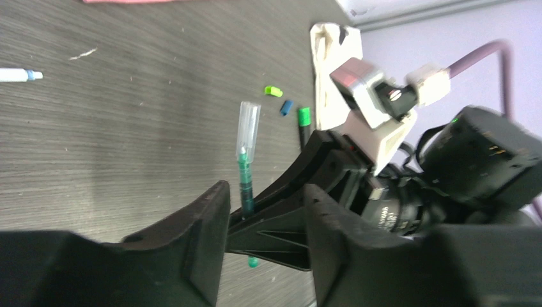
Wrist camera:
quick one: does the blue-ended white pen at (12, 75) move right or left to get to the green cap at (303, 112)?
right
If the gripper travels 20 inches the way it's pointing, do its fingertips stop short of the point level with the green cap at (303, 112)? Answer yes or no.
no
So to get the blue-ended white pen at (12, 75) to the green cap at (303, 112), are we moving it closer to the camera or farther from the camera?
farther
